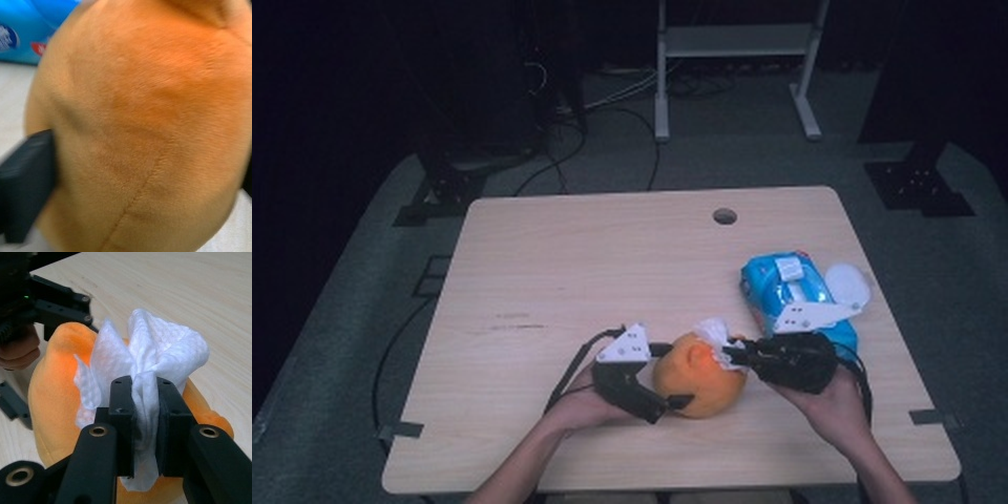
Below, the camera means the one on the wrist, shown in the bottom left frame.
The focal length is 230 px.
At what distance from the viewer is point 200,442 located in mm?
63

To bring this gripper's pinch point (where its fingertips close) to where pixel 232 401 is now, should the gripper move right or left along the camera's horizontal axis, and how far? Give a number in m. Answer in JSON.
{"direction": "right", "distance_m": 0.104}

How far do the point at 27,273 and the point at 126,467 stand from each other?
0.584ft

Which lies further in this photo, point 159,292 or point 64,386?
point 159,292

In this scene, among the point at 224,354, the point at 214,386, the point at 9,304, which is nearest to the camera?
the point at 9,304

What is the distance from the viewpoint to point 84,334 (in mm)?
132

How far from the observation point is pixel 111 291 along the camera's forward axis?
1.327 ft

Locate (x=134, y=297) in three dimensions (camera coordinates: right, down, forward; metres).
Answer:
(0.013, -0.135, 0.384)

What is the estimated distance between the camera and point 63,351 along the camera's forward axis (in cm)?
12.0

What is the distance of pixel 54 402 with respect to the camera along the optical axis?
0.366 ft

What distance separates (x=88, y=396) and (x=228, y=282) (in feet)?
1.251

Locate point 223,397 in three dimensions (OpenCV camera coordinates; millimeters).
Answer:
(100, 20, 240)

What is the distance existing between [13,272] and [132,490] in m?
0.174

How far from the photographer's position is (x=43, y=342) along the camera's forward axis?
0.328m

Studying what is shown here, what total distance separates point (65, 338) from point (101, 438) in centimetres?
7.4

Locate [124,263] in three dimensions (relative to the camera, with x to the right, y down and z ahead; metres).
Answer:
(-0.004, -0.242, 0.478)

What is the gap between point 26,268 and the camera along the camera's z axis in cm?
17.7

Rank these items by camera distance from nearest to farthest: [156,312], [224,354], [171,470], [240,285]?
[171,470]
[224,354]
[156,312]
[240,285]

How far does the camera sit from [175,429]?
7.3cm

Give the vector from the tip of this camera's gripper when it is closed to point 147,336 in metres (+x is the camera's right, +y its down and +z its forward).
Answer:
(0.007, -0.028, 0.007)

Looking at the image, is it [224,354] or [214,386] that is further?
[224,354]

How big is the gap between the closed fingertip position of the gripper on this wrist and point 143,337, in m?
0.029

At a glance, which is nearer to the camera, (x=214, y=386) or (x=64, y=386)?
(x=64, y=386)

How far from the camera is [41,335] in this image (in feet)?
1.114

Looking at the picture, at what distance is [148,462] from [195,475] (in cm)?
2.6

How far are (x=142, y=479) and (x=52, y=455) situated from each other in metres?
0.048

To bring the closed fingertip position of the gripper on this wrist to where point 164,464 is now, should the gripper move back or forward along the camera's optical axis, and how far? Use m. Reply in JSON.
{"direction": "back", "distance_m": 0.035}
